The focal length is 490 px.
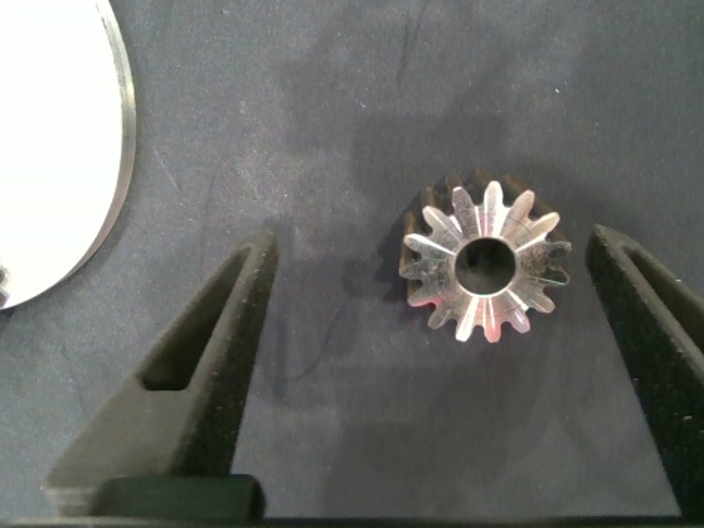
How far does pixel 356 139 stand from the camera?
5.34 inches

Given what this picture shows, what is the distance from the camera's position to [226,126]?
0.457 ft

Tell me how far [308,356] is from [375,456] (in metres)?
0.045

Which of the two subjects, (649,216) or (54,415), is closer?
(649,216)

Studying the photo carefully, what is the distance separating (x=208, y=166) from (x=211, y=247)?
0.025 meters

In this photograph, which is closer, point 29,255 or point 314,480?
point 29,255

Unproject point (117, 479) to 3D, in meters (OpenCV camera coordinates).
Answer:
(-0.030, 0.028, 0.065)

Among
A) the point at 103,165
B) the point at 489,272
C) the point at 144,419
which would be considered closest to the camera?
the point at 144,419

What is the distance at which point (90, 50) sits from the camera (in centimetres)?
12.9

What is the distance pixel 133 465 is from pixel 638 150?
0.446 ft

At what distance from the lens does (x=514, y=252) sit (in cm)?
11.2

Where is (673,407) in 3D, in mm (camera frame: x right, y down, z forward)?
(57, 25, 81)

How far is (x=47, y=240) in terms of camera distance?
14.9 centimetres

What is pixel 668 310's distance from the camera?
3.68 inches

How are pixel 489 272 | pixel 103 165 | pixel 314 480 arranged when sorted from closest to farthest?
pixel 489 272
pixel 103 165
pixel 314 480

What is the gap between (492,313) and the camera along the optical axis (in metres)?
0.117

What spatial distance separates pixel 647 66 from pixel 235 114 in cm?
11.1

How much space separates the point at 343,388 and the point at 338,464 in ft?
0.105

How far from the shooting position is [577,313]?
0.144 m

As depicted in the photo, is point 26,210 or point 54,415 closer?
point 26,210

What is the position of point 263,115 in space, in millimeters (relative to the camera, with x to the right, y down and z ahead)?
(-24, -41, 137)

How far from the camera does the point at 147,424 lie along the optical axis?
0.073 metres
